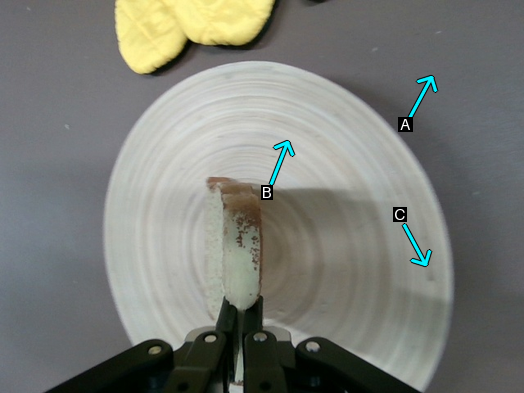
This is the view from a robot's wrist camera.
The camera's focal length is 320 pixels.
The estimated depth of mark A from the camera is 0.212m.
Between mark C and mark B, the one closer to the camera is mark C.
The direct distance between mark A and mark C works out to 0.124m.
